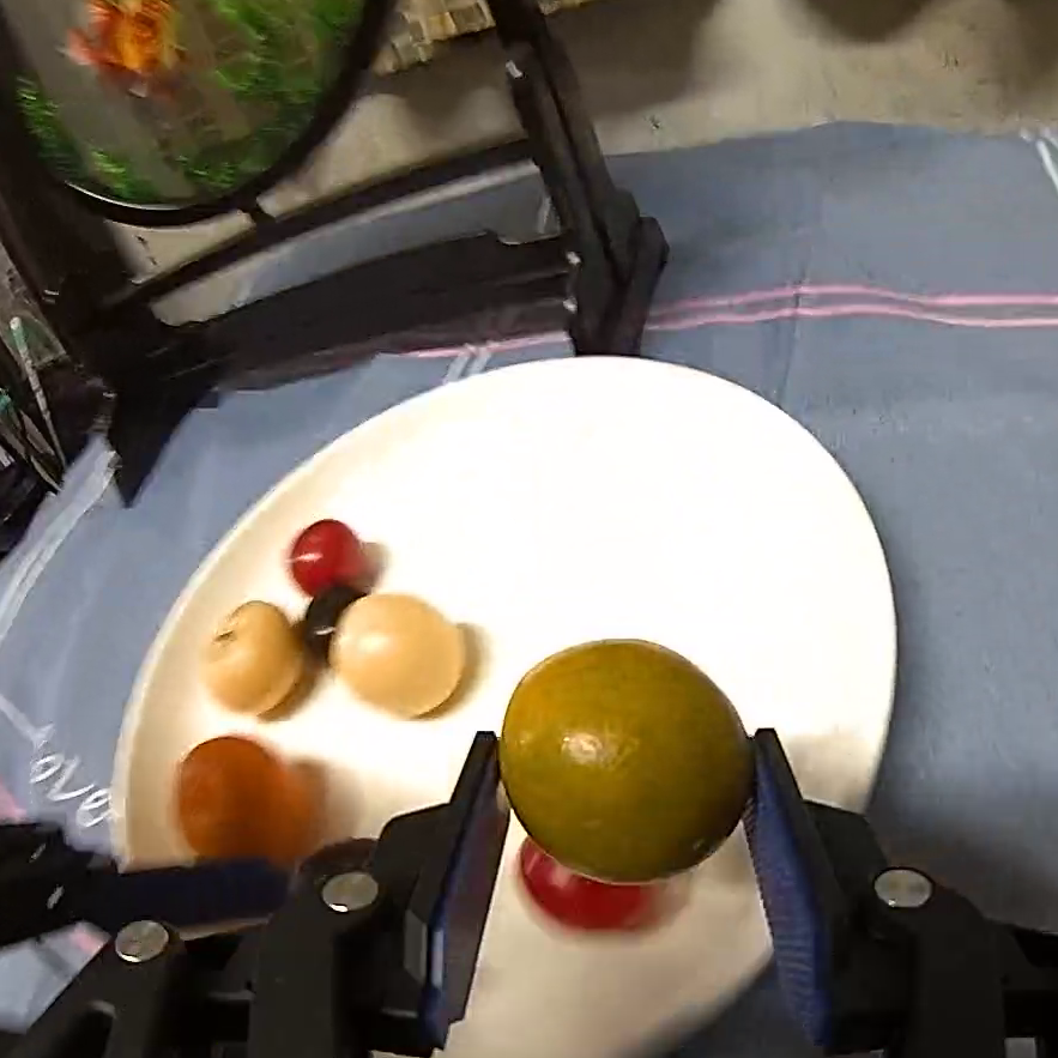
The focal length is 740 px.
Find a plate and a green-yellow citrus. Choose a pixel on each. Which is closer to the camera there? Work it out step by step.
Plate: pixel (640, 453), depth ≈ 24.8 cm
Green-yellow citrus: pixel (621, 730), depth ≈ 9.8 cm
Compare the depths: 9.8 < 24.8
Closer: green-yellow citrus
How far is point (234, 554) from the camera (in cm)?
26.8
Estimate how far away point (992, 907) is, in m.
0.139
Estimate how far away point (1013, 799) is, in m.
0.153
